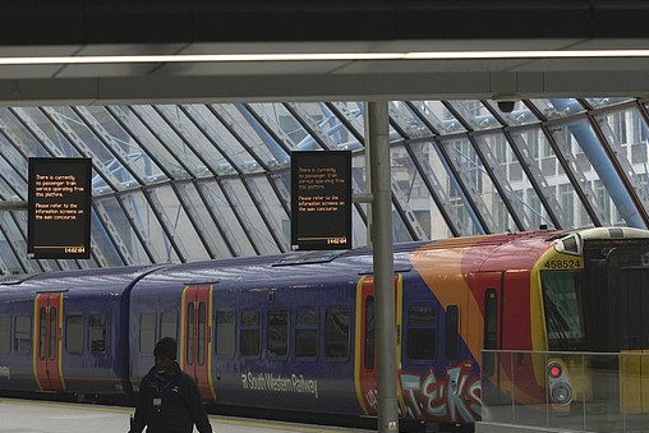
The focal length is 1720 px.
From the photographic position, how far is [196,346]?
29797mm

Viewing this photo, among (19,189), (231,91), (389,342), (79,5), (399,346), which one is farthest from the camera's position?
(19,189)

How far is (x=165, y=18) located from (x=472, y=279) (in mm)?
14997

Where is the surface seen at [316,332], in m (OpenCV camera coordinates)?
(-0.12, 1.75, 25.88)

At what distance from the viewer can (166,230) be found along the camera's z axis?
41.1 metres

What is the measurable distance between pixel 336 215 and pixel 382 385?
6.71 ft

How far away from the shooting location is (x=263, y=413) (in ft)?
96.5

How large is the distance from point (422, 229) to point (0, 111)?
14.2 metres

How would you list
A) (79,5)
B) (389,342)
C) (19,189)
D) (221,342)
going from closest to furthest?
(79,5), (389,342), (221,342), (19,189)

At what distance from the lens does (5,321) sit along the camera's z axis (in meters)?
38.2

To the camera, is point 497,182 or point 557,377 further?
point 497,182

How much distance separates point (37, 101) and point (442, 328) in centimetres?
1313

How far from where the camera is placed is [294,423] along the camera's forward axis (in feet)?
88.4

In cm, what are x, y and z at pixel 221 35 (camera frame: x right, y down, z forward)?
(-46, -81, 764)

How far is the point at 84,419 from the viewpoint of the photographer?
28100mm

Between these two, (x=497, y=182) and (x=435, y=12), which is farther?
(x=497, y=182)

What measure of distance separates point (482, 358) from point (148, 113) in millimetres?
17774

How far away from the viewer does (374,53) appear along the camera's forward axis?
316 inches

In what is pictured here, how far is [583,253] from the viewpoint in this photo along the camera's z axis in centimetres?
2138

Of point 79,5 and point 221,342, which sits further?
point 221,342

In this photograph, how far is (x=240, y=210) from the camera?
3842 cm

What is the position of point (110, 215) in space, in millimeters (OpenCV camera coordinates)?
(-5373, -33, 43264)

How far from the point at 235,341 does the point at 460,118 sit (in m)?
5.44
